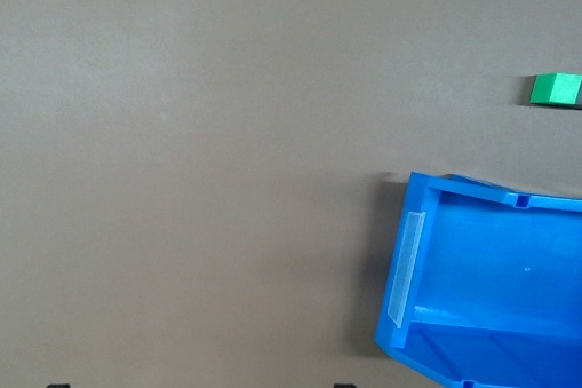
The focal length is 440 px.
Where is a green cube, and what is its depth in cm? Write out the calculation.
Position in the image: (558, 88)
Edge pixels: (560, 106), (563, 73)
Apparent size = sqrt((563 - 560)**2 + (106 - 73)**2) = 33 px
True size ~ 3.8 cm
Depth = focal length * true size / apparent size = 440 * 3.8 / 33 = 50.7 cm
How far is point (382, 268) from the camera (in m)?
0.641
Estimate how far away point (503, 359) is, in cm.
58.4
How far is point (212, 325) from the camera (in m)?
0.674
